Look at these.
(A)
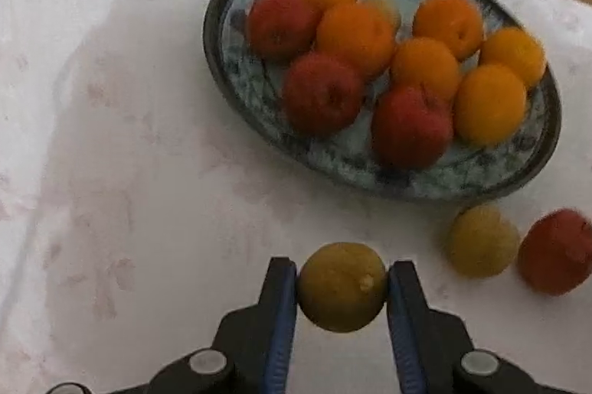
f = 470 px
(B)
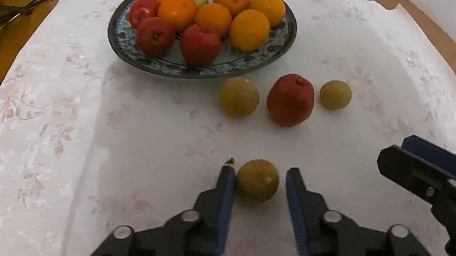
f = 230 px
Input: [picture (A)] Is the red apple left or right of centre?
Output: right
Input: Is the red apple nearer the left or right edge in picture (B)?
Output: left
